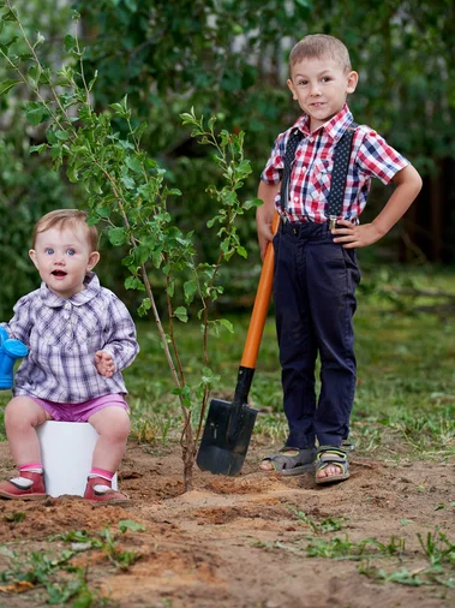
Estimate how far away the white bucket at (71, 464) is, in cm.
327.0
